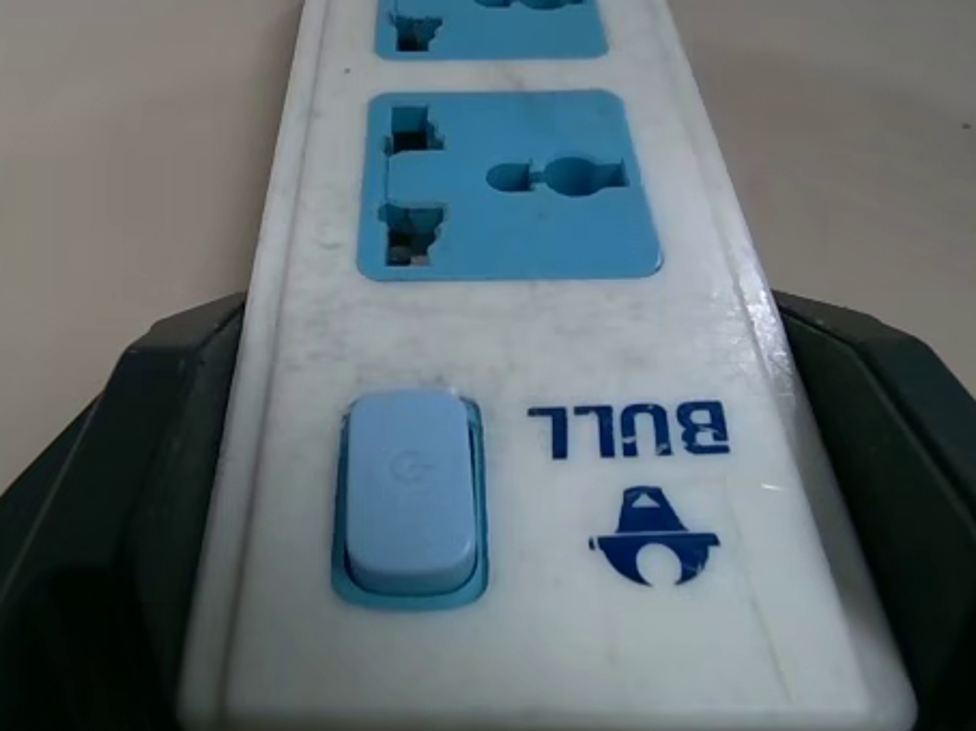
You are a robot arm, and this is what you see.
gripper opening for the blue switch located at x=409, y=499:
12 millimeters
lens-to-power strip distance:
80 millimeters
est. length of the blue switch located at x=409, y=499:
18 millimeters
